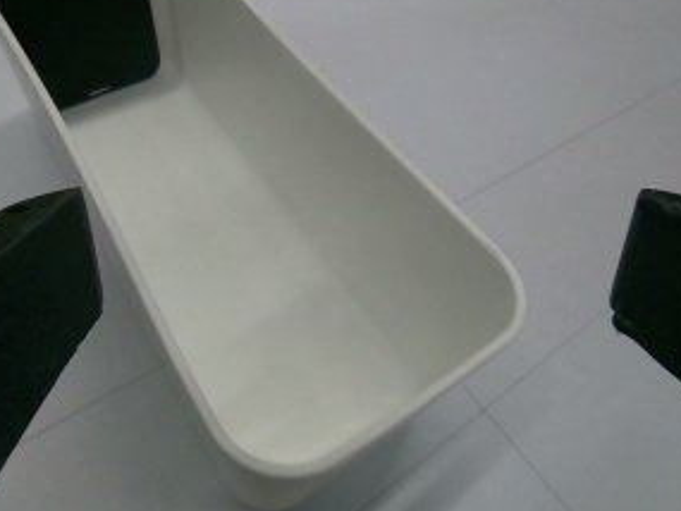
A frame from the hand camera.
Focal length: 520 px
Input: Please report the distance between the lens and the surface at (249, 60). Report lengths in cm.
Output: 23.5
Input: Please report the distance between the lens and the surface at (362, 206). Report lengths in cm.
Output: 20.7
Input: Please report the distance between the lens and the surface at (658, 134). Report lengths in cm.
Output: 35.9
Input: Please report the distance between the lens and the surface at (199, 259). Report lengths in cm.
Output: 25.0
